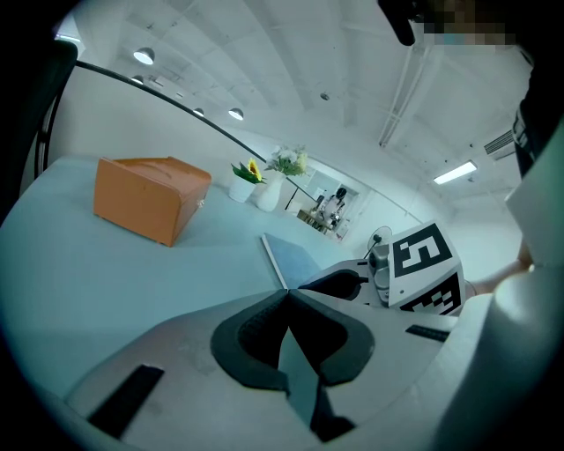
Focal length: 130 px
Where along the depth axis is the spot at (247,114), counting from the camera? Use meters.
The camera is 4.171 meters from the spot at (247,114).
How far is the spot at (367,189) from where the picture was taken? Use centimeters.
327.4 centimeters.
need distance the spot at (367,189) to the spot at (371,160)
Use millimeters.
roughly 824 millimeters
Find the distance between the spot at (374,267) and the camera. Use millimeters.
129 millimeters, roughly.
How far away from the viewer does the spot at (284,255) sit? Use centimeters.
The spot at (284,255) sits about 29.6 centimeters away.
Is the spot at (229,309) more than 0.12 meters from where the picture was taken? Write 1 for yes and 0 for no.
0
